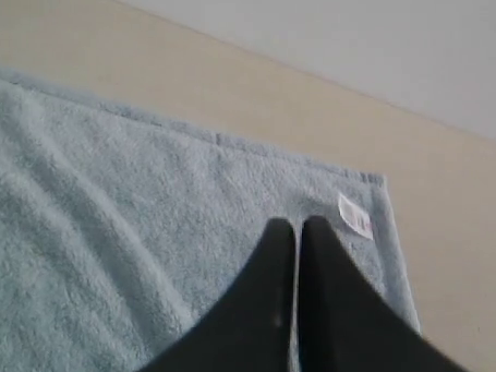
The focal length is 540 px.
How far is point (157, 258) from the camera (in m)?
0.39
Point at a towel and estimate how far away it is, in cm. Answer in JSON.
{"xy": [120, 222], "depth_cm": 40.4}
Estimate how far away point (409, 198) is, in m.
0.57
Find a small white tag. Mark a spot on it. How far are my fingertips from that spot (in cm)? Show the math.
Where the fingertips would meet: at (300, 254), depth: about 12.0 cm
Small white tag: at (355, 215), depth: about 51.2 cm
Forward = object depth - fingertip depth = 51.2 - 12.0 = 39.2 cm
Right of the fingertips: about 5.1 cm
Down from the fingertips: about 6.7 cm
Distance = sqrt(forward^2 + right^2 + down^2) = sqrt(39.2^2 + 5.1^2 + 6.7^2) = 40.1 cm
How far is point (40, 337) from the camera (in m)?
0.31
